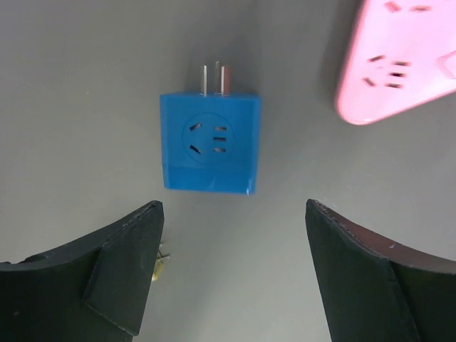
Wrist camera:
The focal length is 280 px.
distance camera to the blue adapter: 6 in
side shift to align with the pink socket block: right by 4 in
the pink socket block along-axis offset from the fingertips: 3 in
